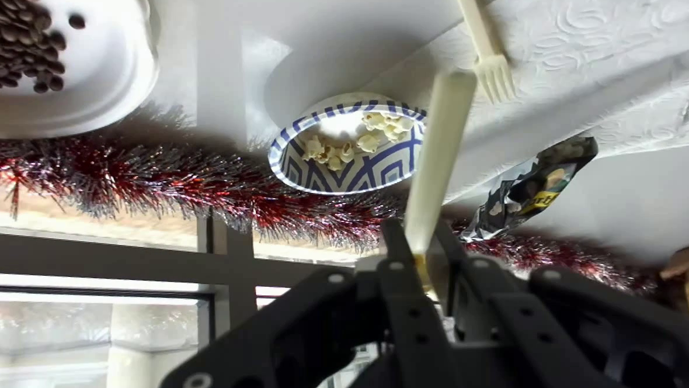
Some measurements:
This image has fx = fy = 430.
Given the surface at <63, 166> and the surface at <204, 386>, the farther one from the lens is the surface at <63, 166>.
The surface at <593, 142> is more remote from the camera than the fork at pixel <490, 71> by 0.105 m.
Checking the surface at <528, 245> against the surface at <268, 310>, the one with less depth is the surface at <268, 310>.
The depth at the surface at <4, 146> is 0.311 m.
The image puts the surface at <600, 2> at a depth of 0.290 m.
